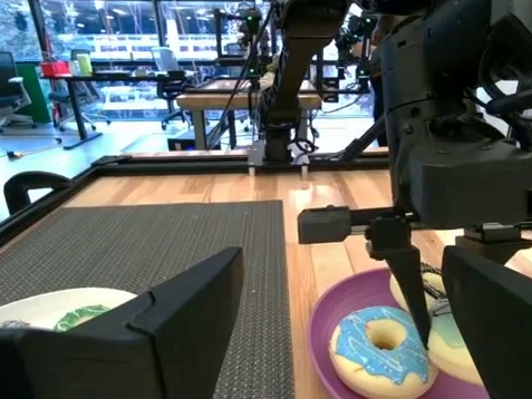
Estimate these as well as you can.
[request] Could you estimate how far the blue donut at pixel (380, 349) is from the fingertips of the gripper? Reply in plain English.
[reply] The separation between the fingertips and the blue donut at pixel (380, 349) measures 20.5cm.
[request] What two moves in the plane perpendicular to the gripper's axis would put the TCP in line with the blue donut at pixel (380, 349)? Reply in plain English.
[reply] Aligning the claw with the blue donut at pixel (380, 349) in gripper coordinates takes 4.3cm right and 15.1cm down.
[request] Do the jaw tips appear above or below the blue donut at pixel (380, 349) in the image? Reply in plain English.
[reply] In the image, the jaw tips are above the blue donut at pixel (380, 349).
